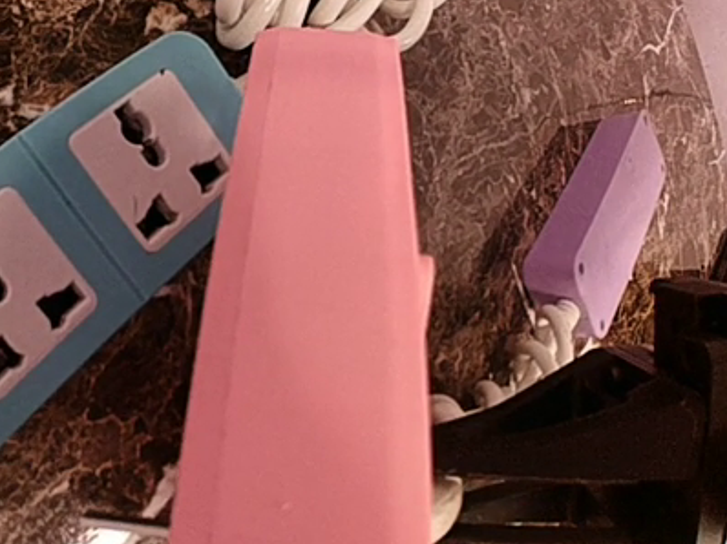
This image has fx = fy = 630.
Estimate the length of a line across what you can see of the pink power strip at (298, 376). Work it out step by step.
True span ~ 2.9 cm
Endpoints: (194, 376), (426, 376)
Span in the image = 426 - 194 = 232 px
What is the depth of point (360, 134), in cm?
10.0
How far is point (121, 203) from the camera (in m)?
0.139
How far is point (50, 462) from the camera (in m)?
0.156
